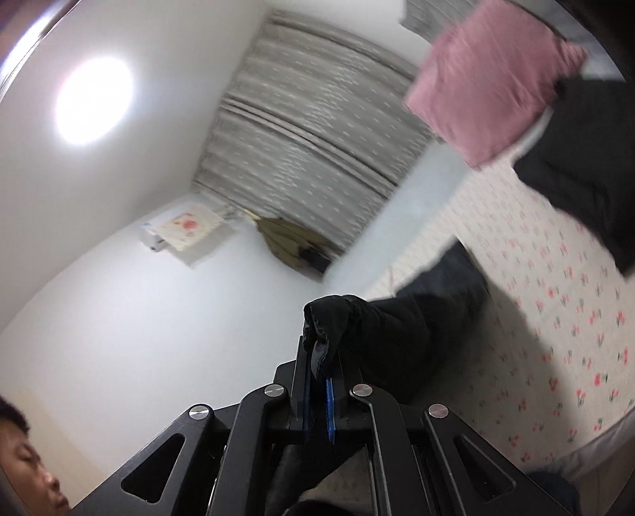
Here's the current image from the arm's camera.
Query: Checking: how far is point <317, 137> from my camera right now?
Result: Approx. 248.6 centimeters.
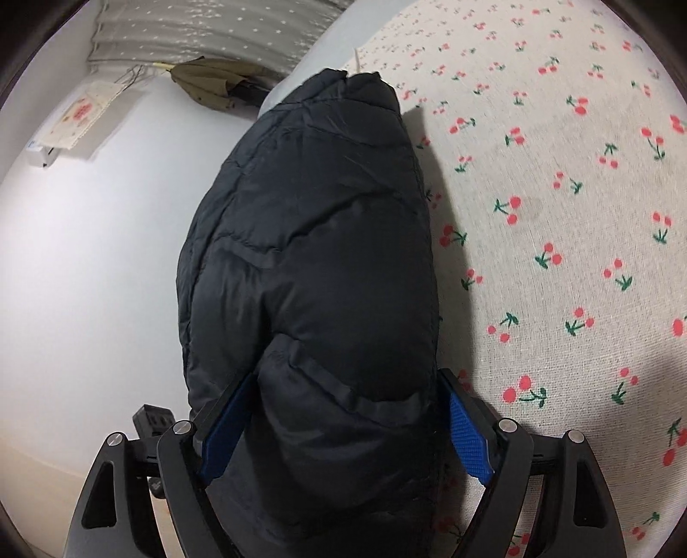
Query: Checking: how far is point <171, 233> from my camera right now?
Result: Approx. 137.8 centimeters.
